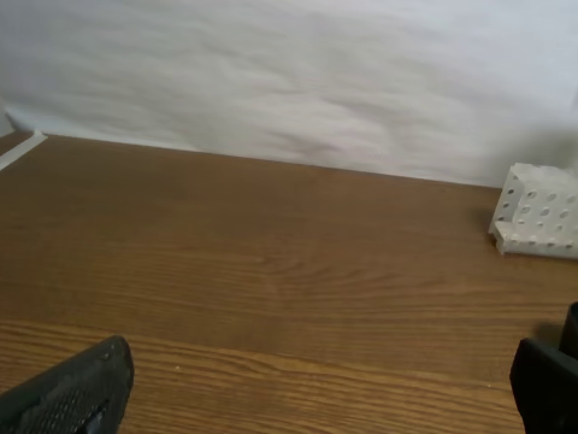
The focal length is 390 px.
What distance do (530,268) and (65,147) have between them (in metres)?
0.697

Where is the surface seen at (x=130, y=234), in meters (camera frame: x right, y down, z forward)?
(-0.175, 0.020, 0.450)

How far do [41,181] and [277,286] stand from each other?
1.257 feet

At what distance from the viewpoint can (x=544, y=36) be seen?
19.45 inches

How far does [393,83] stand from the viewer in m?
0.557

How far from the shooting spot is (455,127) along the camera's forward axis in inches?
22.40

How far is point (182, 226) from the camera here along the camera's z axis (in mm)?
469

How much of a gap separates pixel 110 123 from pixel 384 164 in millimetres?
458

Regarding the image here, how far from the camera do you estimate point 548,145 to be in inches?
21.92

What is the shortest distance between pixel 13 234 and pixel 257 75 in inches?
14.51

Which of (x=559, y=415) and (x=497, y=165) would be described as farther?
(x=497, y=165)

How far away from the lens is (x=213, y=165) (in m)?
0.620

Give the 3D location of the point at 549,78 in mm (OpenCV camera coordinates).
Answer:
(366, -193, 517)

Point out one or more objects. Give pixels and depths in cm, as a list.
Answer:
- white wall (302, 72): 57.3 cm

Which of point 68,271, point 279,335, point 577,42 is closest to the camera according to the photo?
point 279,335

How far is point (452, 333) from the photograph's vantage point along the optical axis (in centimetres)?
33.4

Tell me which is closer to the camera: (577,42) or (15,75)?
(577,42)

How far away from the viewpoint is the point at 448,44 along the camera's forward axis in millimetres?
519
